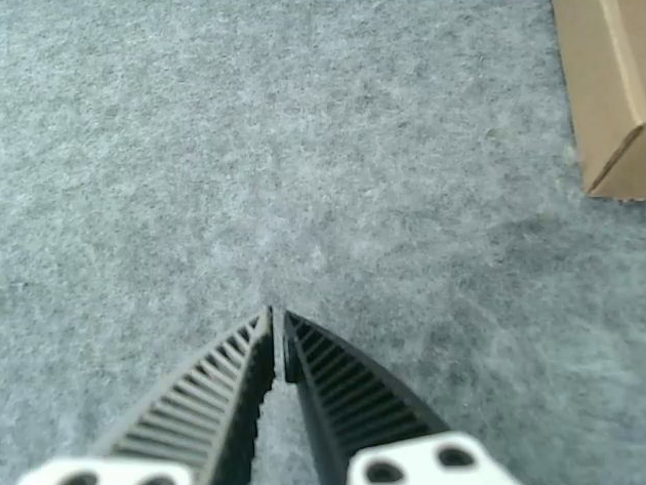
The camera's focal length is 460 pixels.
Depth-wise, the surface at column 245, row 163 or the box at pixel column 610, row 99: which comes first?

It looks like the box at pixel column 610, row 99 is nearer.

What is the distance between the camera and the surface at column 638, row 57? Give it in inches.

5.9 inches, roughly.

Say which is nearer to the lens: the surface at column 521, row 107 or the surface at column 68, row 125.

The surface at column 521, row 107.

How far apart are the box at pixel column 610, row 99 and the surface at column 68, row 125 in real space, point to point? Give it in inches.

I get 9.6 inches.

